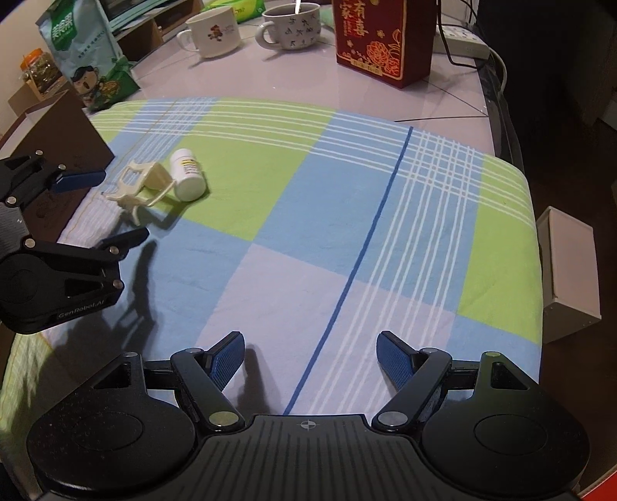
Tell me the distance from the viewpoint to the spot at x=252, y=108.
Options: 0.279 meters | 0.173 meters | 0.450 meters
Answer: 0.279 meters
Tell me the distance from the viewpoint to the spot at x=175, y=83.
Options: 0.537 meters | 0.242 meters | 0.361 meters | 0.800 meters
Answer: 0.361 meters
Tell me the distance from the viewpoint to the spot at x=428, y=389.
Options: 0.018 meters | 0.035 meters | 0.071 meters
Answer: 0.071 meters
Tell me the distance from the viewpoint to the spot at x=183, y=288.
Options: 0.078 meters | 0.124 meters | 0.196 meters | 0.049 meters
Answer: 0.196 meters
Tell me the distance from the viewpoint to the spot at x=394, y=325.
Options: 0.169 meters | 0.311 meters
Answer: 0.169 meters
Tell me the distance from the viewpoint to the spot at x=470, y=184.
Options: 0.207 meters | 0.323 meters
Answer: 0.207 meters
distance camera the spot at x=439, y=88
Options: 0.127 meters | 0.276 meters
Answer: 0.276 meters
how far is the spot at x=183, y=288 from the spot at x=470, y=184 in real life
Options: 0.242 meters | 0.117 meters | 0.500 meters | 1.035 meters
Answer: 0.242 meters
